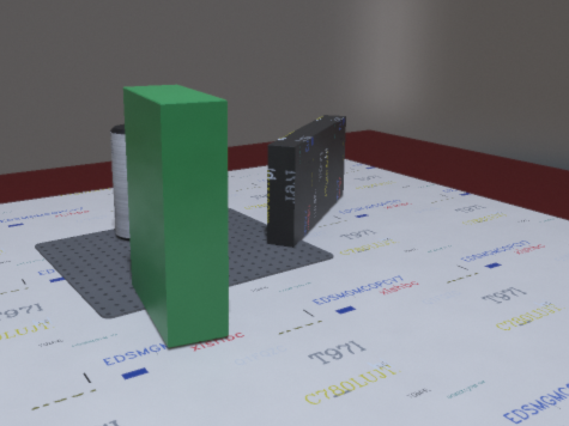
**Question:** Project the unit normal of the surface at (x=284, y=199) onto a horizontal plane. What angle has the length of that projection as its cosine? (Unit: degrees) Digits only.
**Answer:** 0

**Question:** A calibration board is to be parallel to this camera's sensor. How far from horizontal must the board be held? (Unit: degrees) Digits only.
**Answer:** 73

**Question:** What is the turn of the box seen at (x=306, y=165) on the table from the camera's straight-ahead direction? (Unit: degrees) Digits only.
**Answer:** 18

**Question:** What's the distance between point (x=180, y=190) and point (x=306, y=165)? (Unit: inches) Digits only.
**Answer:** 11.5

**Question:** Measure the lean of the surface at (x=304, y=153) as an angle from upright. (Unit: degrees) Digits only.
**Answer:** 0

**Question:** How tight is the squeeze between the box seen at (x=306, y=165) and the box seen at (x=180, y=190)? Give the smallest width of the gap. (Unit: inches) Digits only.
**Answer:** 5.2

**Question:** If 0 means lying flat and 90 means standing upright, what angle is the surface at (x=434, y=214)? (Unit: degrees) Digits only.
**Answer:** 0

